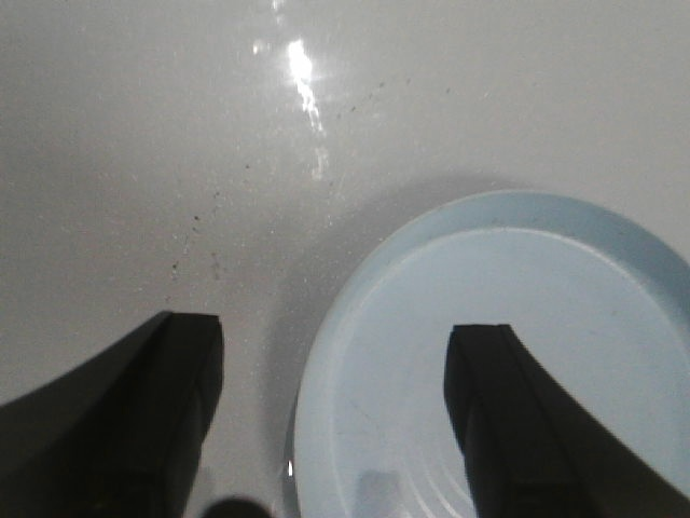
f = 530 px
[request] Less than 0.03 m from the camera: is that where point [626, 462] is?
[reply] No
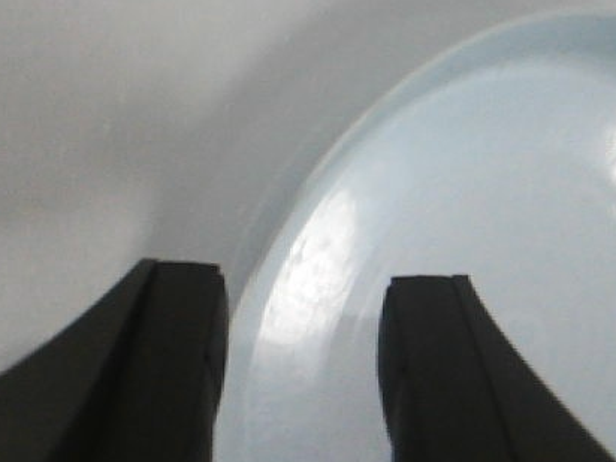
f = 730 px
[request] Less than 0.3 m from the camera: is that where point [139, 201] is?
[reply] Yes
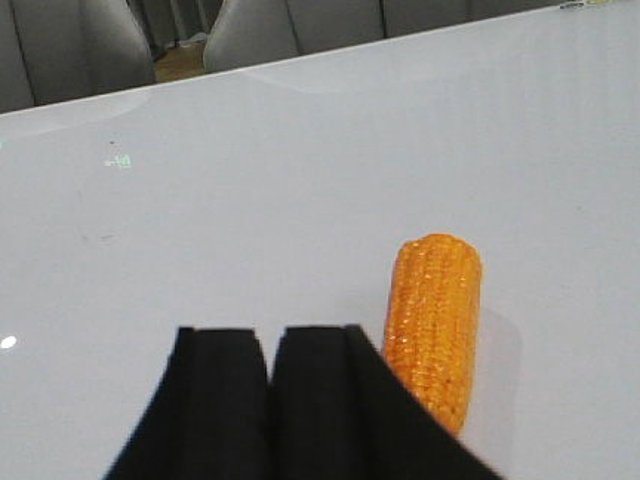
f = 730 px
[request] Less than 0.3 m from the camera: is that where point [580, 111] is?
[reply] No
